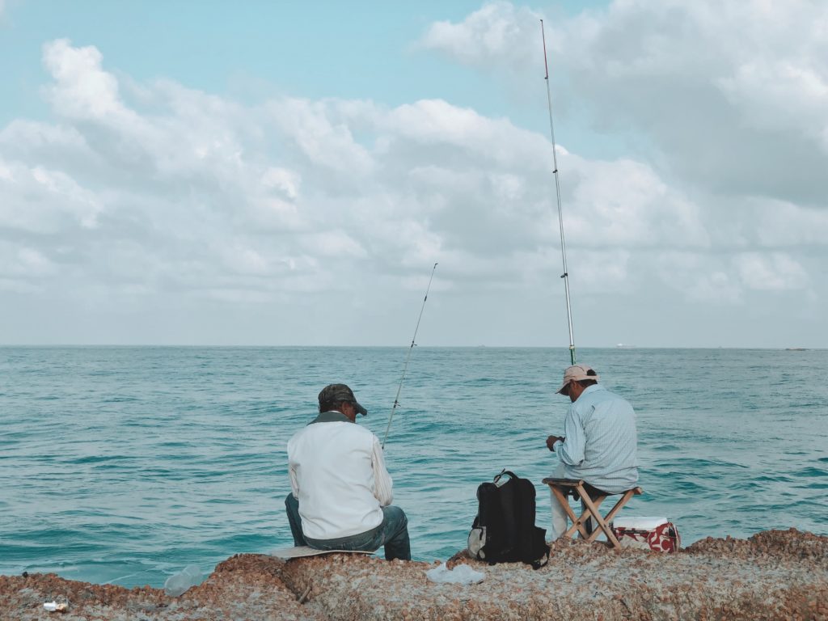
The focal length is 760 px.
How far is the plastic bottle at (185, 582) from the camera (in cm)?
495.7
